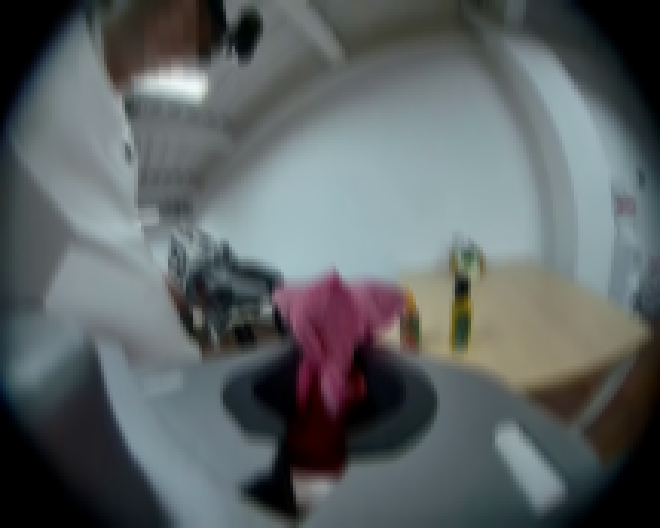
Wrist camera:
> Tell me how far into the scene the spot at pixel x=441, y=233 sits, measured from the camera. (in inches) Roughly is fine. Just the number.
37
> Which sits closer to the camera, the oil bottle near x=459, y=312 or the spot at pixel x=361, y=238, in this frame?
oil bottle near x=459, y=312
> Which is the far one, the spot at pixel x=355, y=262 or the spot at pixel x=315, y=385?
spot at pixel x=355, y=262
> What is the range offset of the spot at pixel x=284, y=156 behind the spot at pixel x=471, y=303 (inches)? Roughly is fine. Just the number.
39
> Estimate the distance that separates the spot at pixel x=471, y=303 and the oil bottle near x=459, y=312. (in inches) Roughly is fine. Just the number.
12
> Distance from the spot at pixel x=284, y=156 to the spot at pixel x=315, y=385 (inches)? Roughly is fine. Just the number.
75
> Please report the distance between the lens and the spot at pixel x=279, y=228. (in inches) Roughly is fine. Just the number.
67
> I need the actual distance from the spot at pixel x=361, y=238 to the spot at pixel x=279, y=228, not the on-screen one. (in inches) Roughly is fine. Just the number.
37
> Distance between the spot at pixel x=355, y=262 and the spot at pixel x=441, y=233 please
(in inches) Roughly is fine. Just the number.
28
